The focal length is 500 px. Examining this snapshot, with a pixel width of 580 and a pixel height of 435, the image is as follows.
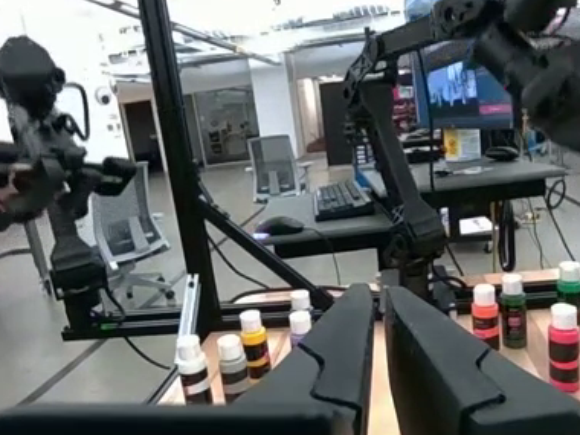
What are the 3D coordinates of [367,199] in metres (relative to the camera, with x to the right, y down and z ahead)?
(0.215, -0.051, 1.369)

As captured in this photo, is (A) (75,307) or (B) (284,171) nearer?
(A) (75,307)

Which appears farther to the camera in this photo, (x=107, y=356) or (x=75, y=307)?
(x=107, y=356)

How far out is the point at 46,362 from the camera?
9.660 feet

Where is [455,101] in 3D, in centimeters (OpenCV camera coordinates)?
(43.5, -30.4, 127.6)

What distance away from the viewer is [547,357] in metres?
0.639

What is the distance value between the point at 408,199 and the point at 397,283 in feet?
0.474

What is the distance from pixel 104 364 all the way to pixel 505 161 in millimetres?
2363

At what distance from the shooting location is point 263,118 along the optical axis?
5.348 m

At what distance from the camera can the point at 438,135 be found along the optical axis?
1.499m

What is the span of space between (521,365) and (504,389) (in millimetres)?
660

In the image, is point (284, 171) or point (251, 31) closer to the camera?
point (284, 171)

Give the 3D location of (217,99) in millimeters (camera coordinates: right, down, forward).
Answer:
(-747, -1233, 5332)

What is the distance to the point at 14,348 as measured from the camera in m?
3.211

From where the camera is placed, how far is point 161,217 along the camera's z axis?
3.834 m

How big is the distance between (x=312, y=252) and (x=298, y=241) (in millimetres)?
43

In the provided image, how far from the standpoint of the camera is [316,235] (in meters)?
1.214

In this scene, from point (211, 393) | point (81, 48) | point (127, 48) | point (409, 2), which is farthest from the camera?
point (127, 48)

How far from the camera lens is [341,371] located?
0.068 m

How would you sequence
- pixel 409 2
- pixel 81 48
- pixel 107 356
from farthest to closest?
pixel 81 48, pixel 107 356, pixel 409 2

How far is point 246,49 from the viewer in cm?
522.6

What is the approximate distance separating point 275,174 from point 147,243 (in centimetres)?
139.5

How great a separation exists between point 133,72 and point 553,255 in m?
3.953
